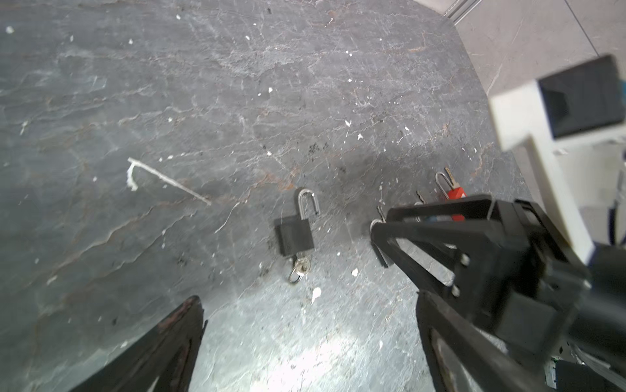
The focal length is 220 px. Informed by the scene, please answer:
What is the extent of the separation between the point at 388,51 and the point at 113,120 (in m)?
0.43

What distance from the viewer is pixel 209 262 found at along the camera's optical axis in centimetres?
18.1

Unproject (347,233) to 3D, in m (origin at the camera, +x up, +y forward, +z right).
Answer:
(-0.050, 0.251, 0.040)

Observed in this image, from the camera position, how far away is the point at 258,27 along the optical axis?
0.924 feet

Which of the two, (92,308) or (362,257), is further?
(362,257)

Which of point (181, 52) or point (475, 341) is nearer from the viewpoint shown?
point (475, 341)

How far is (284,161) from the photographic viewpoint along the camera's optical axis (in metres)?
0.24

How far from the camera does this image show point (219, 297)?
6.99 inches

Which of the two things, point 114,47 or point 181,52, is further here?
point 181,52

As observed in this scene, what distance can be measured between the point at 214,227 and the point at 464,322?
0.592 ft

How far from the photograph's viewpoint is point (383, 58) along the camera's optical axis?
0.40 metres

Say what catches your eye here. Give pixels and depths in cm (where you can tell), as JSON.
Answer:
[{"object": "red padlock", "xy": [455, 195]}, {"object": "key", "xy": [302, 268], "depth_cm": 21.5}]

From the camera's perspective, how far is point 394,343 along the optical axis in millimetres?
238

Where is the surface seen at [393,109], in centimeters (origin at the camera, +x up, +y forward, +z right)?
(11.8, 36.5, 13.4)

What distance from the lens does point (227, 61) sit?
0.805 ft

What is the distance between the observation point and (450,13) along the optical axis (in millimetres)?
645

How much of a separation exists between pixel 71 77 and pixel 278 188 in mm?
186

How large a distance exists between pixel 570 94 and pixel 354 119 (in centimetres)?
22.6
